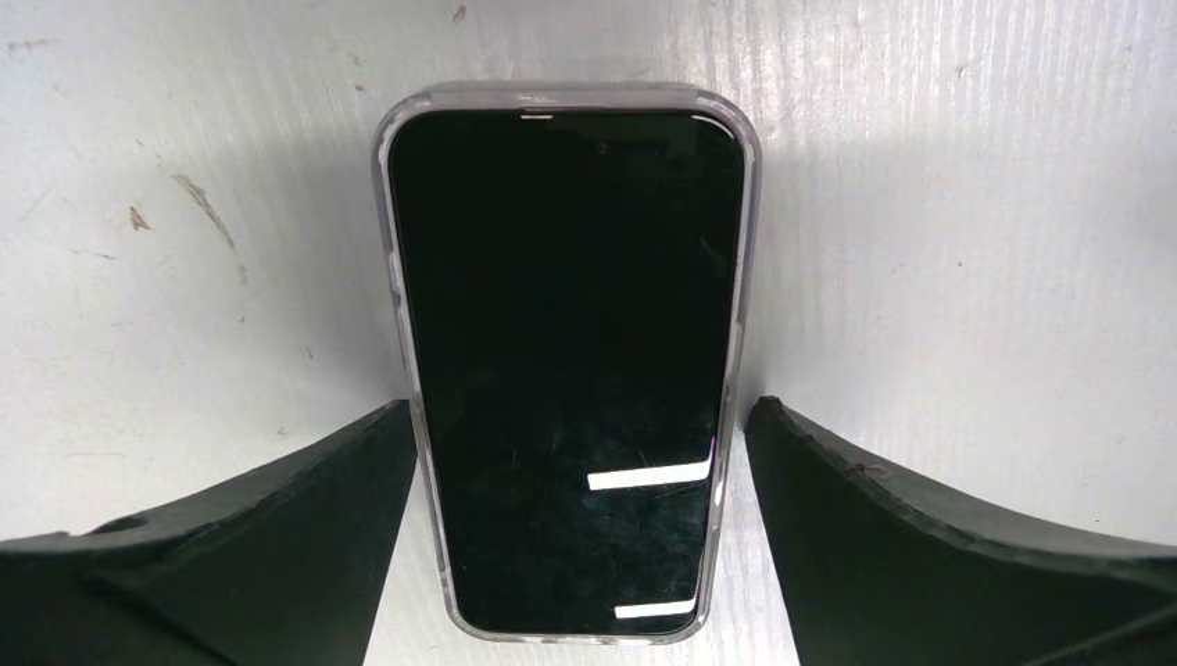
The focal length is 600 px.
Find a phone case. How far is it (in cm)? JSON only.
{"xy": [479, 96], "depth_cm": 12.0}
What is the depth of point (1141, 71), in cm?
11.9
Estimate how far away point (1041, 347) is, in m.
0.146
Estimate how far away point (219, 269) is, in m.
0.142
